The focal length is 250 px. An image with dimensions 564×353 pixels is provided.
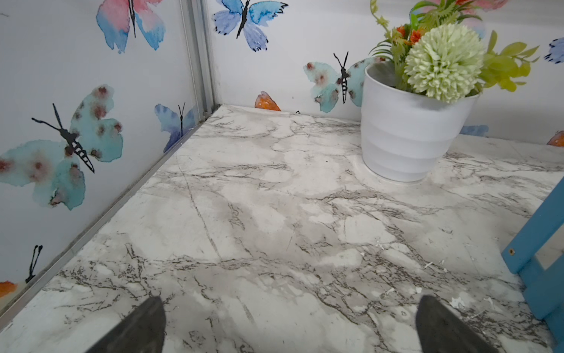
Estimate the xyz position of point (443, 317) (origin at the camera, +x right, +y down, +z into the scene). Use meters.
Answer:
(0.047, 0.038, 0.075)

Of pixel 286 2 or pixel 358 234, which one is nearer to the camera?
pixel 358 234

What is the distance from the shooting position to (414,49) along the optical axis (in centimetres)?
23.1

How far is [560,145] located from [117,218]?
68.9cm

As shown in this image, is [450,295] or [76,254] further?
[76,254]

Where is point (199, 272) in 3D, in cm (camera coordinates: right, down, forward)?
(-7.2, 7.8, 23.0)

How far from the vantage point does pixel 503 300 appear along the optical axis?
0.702ft

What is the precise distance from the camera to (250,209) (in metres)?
0.287

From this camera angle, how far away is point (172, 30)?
43.3cm

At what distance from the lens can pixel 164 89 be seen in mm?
438

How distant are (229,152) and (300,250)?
0.596 feet

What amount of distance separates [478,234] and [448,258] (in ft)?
0.185

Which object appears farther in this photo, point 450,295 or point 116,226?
point 116,226

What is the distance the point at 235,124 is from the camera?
435mm

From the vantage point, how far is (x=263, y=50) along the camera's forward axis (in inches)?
18.29

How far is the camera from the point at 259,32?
449 millimetres

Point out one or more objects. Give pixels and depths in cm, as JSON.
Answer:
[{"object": "green-bloom pot", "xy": [407, 138], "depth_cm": 27.8}]

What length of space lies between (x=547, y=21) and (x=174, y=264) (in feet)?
1.863
